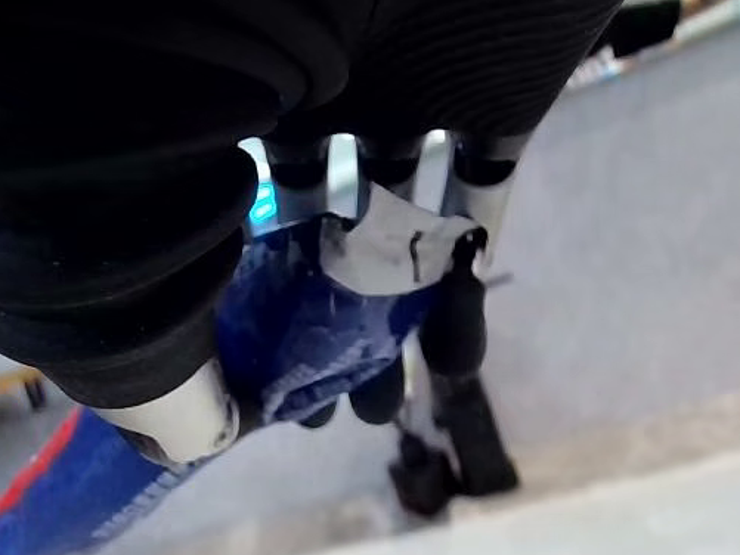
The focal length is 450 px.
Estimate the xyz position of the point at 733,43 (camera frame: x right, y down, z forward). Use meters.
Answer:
(0.282, -0.182, 0.362)

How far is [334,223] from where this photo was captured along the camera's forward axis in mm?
97

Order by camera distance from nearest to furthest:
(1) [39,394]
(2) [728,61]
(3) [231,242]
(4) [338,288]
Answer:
(3) [231,242]
(4) [338,288]
(2) [728,61]
(1) [39,394]

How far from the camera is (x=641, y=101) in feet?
1.233

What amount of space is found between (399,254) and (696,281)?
1.278 feet

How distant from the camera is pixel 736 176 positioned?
37.5 centimetres

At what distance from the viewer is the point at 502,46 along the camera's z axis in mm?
69

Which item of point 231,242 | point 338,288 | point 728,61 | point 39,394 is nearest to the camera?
point 231,242

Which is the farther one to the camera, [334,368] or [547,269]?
[547,269]

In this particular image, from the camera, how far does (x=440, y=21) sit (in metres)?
0.064

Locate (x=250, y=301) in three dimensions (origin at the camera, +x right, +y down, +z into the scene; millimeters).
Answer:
(-28, 6, 101)

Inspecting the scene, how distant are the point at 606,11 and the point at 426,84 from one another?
1.11 inches

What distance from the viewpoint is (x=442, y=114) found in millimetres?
87

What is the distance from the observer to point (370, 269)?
4.04 inches

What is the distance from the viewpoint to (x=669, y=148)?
0.378 metres

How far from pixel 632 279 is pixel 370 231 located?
371mm

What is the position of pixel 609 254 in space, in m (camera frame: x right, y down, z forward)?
(0.205, -0.019, 0.395)

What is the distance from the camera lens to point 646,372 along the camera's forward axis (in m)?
0.402

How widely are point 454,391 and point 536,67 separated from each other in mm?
358

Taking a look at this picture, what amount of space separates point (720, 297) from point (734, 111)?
5.88 inches

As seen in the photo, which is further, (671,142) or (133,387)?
(671,142)
